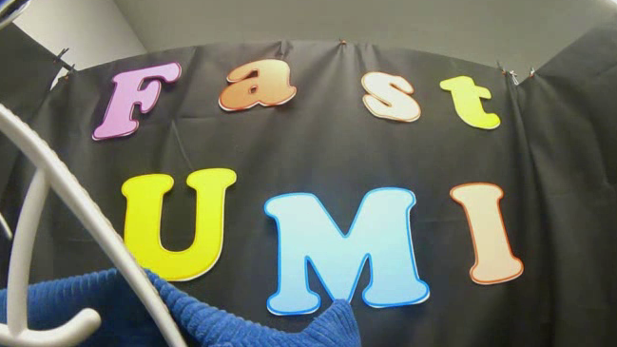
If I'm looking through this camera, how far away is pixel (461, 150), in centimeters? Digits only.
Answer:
81
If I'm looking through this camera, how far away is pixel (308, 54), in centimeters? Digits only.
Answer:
96
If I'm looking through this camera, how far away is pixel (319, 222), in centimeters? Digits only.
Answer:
66
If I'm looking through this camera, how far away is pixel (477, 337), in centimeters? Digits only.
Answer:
54
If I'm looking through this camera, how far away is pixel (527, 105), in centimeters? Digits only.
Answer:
92
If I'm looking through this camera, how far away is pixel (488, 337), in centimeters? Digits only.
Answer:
54
